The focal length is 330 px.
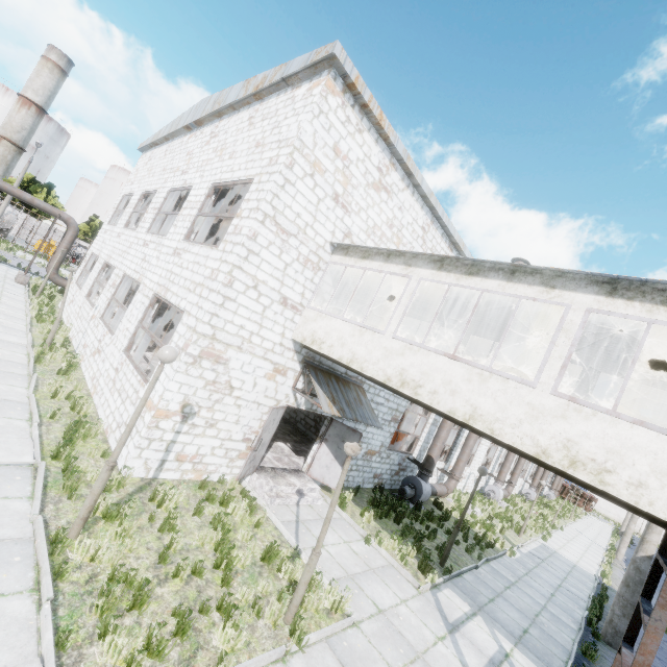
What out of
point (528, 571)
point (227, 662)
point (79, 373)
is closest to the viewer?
point (227, 662)

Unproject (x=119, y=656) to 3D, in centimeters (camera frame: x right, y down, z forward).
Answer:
(-250, 377, 389)

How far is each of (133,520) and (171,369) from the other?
3204 millimetres

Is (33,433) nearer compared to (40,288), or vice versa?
(33,433)

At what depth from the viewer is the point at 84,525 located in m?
5.82

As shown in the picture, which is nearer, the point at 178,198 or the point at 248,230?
the point at 248,230

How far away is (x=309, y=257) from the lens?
937 centimetres

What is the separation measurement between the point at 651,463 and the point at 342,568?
6.82 m

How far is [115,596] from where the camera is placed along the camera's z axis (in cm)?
459

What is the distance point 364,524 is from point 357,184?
34.6 feet

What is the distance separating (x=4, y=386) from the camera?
8930 mm

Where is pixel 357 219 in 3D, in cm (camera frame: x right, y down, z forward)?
(75, -349, 1019)

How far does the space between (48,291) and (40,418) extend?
1843 centimetres

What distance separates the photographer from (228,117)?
40.4 ft

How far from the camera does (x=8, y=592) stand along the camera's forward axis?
428cm

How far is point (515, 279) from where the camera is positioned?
20.5 feet

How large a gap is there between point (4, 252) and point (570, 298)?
4286 cm

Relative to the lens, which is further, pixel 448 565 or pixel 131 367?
pixel 448 565

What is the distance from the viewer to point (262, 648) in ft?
16.9

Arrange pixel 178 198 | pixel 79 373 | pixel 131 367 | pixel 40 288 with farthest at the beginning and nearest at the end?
pixel 178 198 > pixel 40 288 > pixel 79 373 > pixel 131 367

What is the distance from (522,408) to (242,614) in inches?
215

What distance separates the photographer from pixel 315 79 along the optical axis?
28.5ft

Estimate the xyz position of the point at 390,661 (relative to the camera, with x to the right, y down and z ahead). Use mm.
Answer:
(1039, 5993, 6098)
